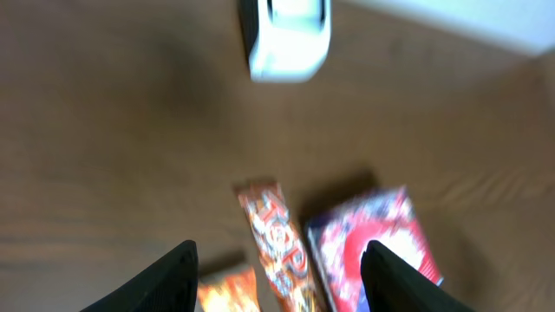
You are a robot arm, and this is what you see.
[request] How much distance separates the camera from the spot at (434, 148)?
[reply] About 44.6 cm from the camera.
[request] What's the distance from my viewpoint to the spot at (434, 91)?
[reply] Looks like 48.0 cm.
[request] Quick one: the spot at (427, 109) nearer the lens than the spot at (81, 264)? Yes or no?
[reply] No.
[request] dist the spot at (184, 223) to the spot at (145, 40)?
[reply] approx 19.0 cm
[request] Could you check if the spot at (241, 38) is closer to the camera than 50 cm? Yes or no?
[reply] Yes.
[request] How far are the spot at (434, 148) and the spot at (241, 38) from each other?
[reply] That's roughly 33.7 cm.
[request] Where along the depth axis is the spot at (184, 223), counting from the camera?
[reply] Looks like 26.6 cm.
